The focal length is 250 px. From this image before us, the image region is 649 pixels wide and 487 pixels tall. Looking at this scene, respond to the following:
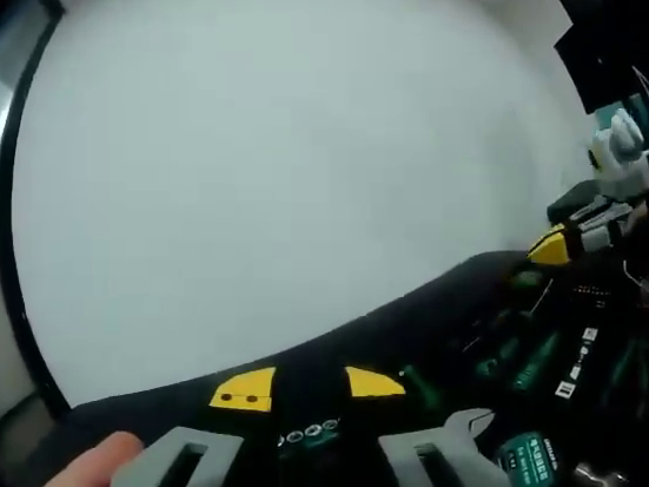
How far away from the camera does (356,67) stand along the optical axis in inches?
20.79

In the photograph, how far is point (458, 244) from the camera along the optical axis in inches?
23.86

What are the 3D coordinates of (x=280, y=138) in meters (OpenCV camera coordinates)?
(-0.085, -0.211, 0.466)

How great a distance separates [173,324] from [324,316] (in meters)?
0.30

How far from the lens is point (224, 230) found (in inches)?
16.87

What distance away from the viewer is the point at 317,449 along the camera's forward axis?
14.8 centimetres

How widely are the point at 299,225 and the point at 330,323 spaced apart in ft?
0.67

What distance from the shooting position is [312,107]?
48.9cm

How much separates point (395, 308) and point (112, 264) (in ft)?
1.86

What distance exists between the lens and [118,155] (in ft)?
1.17

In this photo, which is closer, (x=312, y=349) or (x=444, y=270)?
(x=312, y=349)

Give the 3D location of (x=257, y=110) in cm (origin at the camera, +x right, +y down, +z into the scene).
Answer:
(-13.5, -27.7, 45.1)

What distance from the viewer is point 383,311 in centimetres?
47.8

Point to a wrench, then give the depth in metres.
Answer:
(469,425), 0.122 metres

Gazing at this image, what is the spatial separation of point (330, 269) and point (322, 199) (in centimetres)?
13.8

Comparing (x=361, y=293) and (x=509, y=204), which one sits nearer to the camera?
(x=361, y=293)

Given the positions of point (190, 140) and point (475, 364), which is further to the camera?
point (190, 140)

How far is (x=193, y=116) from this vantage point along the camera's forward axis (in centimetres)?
40.9
